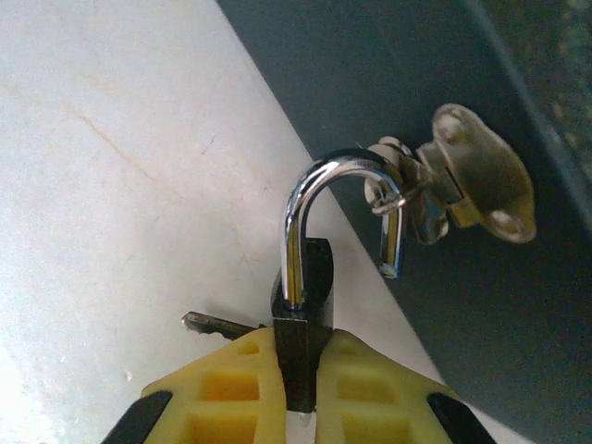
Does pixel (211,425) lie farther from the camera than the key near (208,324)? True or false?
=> false
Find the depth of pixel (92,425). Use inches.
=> ~3.7 inches
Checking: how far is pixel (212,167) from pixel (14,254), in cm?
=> ~5.5 centimetres
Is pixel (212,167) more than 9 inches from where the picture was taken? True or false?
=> false
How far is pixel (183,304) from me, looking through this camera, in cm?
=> ~10.2 centimetres
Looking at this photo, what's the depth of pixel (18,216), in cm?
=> ~9.2 centimetres
